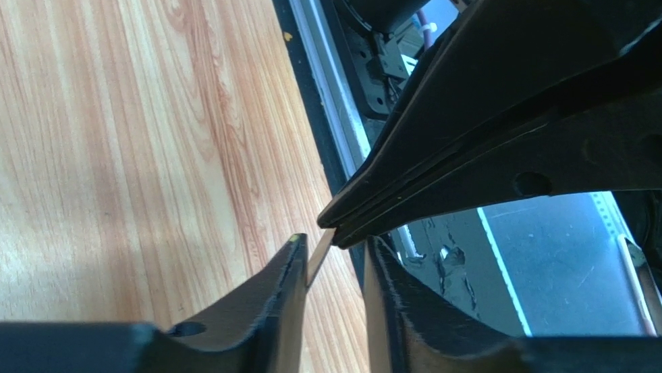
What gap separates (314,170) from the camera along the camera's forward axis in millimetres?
259

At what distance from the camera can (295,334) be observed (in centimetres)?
11.1

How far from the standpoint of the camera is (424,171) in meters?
0.12

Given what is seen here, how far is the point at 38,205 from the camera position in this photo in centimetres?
15.6

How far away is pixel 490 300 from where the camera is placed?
12.61 inches

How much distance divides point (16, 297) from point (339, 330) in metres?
0.14

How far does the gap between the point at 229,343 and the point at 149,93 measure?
0.567 ft

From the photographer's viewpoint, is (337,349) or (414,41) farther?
(414,41)

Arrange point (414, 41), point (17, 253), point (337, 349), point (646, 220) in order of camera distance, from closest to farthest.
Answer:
1. point (17, 253)
2. point (337, 349)
3. point (414, 41)
4. point (646, 220)

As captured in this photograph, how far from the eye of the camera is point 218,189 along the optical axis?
0.21 meters

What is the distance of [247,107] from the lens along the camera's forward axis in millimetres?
244

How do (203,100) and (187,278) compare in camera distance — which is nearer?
(187,278)

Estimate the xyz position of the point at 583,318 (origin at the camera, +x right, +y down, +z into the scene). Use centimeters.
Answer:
(24.7, 12.9, 42.0)

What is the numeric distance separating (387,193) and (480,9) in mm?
63

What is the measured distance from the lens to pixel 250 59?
0.26m

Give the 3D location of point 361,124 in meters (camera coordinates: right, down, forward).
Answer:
(0.021, -0.043, 0.306)

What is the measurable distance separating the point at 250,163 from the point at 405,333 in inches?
6.71

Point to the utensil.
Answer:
(320, 256)
